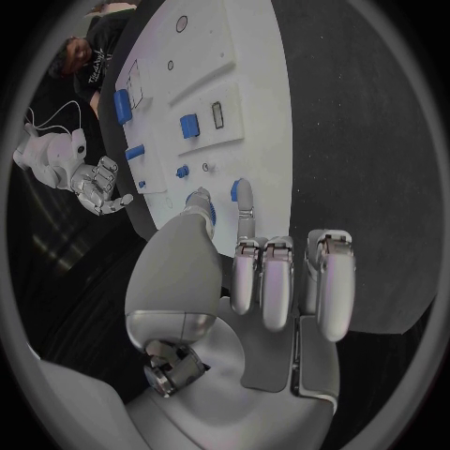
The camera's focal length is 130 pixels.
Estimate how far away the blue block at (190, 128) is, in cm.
13.0
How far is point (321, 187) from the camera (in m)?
0.11
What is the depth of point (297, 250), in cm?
15.9
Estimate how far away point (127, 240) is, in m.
1.11
